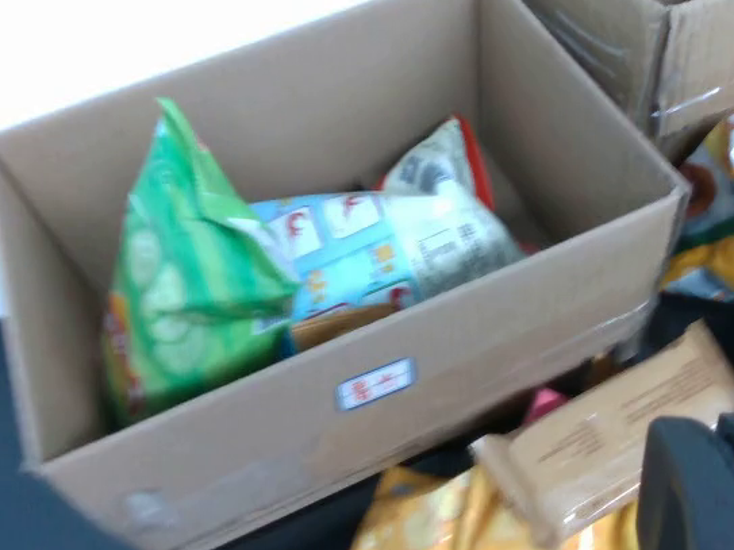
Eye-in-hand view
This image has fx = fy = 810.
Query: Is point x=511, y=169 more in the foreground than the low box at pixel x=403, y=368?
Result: no
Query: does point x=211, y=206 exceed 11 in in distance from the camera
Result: yes
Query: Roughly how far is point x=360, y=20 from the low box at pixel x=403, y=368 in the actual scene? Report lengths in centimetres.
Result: Around 22.9 cm, point to point.
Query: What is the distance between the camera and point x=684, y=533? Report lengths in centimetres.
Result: The depth is 8.5 cm.
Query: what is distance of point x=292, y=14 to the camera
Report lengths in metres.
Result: Approximately 0.542 m.
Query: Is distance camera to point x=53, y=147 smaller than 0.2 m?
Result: no
